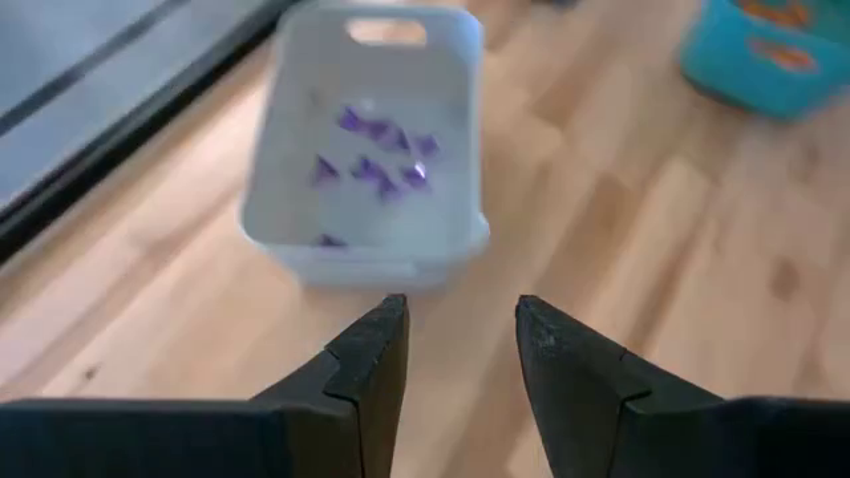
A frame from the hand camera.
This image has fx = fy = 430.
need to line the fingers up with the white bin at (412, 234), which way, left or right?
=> From what I can see, left.
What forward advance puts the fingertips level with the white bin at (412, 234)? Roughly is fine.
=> Close to 8 inches.
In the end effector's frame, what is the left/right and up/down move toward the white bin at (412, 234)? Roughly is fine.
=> Move 1 inch left and 2 inches down.
